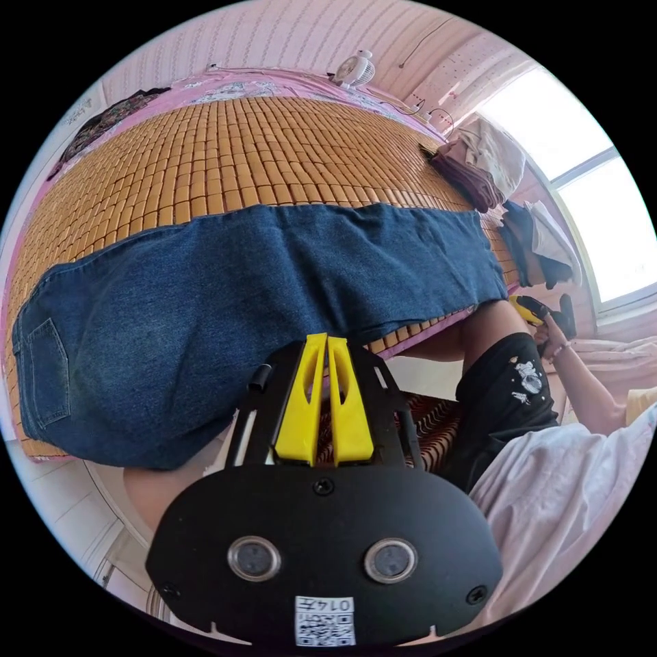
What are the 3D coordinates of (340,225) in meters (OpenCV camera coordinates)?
(0.012, -0.165, 0.263)

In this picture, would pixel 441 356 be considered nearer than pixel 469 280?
No

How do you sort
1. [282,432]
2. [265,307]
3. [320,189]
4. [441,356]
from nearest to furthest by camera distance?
[282,432], [265,307], [320,189], [441,356]

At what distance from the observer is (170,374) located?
15.2 cm

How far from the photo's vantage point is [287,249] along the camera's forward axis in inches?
9.10

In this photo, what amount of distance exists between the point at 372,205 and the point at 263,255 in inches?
8.82

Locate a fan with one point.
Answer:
(352, 68)

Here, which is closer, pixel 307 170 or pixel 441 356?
pixel 307 170

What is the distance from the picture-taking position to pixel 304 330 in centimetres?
21.2

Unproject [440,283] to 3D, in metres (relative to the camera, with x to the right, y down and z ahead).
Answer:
(0.192, -0.092, 0.304)

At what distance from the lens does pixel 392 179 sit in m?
0.369

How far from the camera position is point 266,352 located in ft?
0.646

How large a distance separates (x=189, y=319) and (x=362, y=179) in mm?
413

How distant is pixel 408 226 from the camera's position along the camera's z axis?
12.49 inches

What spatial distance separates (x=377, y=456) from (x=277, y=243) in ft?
0.798

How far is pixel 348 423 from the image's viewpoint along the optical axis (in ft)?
0.229

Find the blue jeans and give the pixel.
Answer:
[226,287]

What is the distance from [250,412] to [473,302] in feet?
1.375

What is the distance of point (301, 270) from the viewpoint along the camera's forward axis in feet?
0.753

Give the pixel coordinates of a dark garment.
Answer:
[102, 120]

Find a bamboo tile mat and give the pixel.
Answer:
(239,150)
